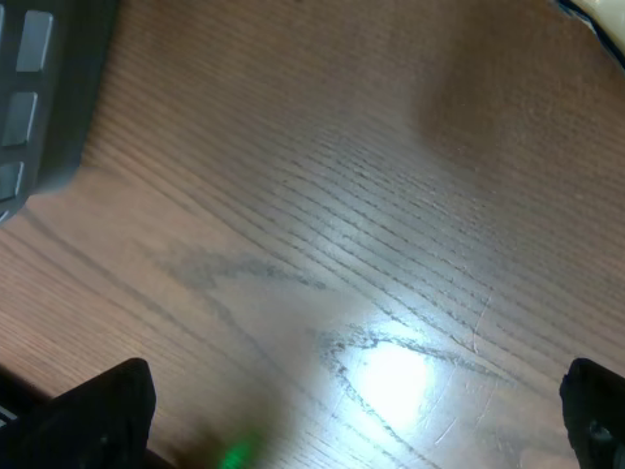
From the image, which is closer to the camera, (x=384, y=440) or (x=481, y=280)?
(x=481, y=280)

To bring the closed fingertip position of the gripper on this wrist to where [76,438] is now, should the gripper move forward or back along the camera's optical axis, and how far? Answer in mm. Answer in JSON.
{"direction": "back", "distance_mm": 17}

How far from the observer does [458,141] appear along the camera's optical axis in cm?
19.0

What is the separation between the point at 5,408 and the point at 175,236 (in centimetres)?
21.9

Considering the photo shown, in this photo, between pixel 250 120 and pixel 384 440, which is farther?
pixel 384 440

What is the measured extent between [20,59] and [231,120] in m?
0.090

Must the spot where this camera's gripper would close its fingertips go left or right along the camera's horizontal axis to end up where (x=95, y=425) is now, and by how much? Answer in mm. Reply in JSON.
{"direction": "left", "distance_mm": 48}

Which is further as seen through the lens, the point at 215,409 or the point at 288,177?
the point at 215,409

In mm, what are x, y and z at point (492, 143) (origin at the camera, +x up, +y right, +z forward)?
(41, 82, 185)

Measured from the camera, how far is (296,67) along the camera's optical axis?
20.7cm

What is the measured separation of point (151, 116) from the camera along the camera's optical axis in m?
0.243

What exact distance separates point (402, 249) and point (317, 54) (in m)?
0.104

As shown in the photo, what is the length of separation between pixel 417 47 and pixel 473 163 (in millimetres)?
58

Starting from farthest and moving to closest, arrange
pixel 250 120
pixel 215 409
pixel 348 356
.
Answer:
pixel 215 409, pixel 348 356, pixel 250 120

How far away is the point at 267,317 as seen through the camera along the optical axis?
10.07 inches

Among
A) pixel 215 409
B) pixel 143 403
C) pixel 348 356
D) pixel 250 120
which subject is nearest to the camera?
pixel 143 403

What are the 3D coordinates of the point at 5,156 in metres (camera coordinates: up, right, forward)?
(0.037, -0.144, 0.213)

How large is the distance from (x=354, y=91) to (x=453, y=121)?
0.160ft

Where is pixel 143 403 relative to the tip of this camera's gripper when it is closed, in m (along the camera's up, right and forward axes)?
(-0.004, -0.046, 0.003)

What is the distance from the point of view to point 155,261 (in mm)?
273

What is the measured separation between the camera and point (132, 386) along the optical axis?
9.3 centimetres

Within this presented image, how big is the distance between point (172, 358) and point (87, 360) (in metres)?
0.076

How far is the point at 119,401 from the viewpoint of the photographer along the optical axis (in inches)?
3.49

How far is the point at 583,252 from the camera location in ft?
0.602

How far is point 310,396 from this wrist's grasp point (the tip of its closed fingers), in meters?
0.180

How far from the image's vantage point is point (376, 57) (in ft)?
0.630

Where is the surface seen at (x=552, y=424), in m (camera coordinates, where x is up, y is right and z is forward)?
(-0.101, 0.128, 0.212)
